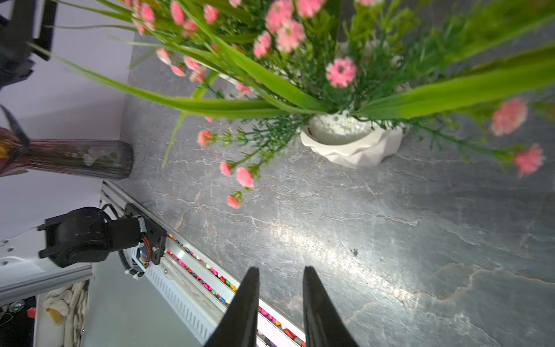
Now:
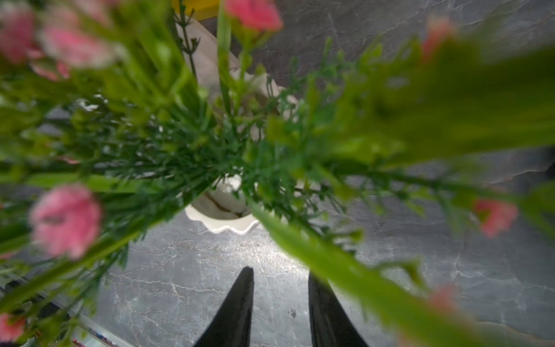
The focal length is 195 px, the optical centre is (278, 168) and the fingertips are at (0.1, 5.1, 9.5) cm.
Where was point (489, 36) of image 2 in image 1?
out of view
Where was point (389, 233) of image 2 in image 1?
[461, 194]
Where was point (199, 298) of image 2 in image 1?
[273, 231]
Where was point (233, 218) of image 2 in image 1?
[340, 144]
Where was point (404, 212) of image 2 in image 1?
[480, 177]
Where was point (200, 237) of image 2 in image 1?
[280, 183]
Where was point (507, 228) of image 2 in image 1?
out of view
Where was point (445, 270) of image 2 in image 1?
[515, 232]
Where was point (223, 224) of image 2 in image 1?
[332, 149]
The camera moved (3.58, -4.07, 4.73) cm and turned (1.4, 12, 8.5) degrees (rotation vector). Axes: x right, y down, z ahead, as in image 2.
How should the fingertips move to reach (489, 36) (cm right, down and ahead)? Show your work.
In image 1: out of view, so can't triangulate
Depth by eye ≈ 12.5 cm
Right of the camera ≈ 13.6 cm
Down from the camera ≈ -8.0 cm
From the fingertips = (right, down, depth) − fingertips = (13.6, -8.0, 12.5) − (0.1, 5.1, 9.5) = (13.5, -13.1, 3.0) cm
Would closing now pinch that exact spot? no
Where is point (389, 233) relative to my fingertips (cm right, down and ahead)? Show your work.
In image 1: (461, 194)
Lens distortion: small
Corrected for the turn = (461, 194) rotated by (-1.4, -12, -8.5) degrees = (398, 174)
Parallax in y = 174 − 233 = -59 px
Pixels from centre = 174 − 168 = 6 px
Depth = (focal length × move down − pixels from centre × move ahead) / parallax = (195 × (-4.07) − 6 × 4.73) / (-59) = (-793.65 − 28.38) / (-59) = -822.03 / (-59) = 13.9 cm
Right of the camera ≈ 7.9 cm
Down from the camera ≈ 4.3 cm
From the fingertips = (right, down, depth) − fingertips = (7.9, 4.3, 13.9) − (0.1, 5.1, 9.5) = (7.8, -0.8, 4.4) cm
Would closing now pinch that exact spot? no
